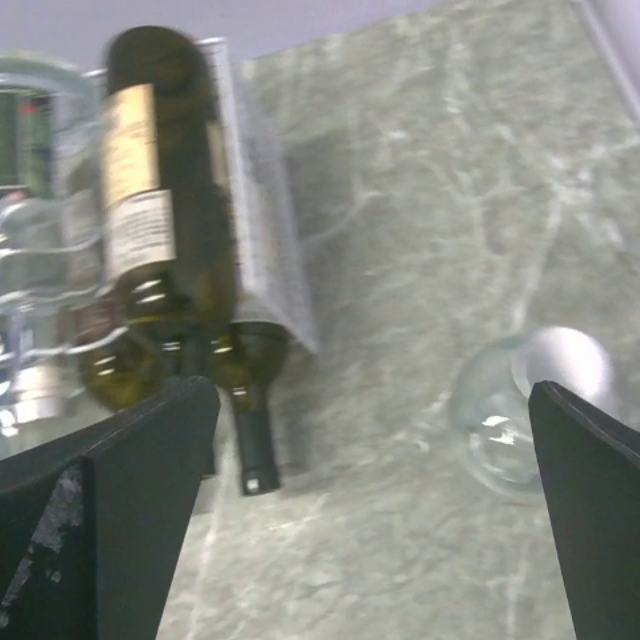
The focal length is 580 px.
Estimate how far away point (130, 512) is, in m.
0.103
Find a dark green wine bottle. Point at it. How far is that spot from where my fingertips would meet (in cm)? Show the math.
Where the fingertips would meet: pixel (368, 390), depth ≈ 14.9 cm
Dark green wine bottle: pixel (248, 370), depth ≈ 41.9 cm
Ahead = object depth - fingertip depth = 41.9 - 14.9 = 27.0 cm
Right of the fingertips ≈ -9.7 cm
Down from the fingertips ≈ 1.9 cm
Total distance = √(ahead² + right² + down²) = √(27.0² + (-9.7)² + 1.9²) = 28.8 cm
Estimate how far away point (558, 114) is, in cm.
52.9
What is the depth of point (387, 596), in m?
0.414
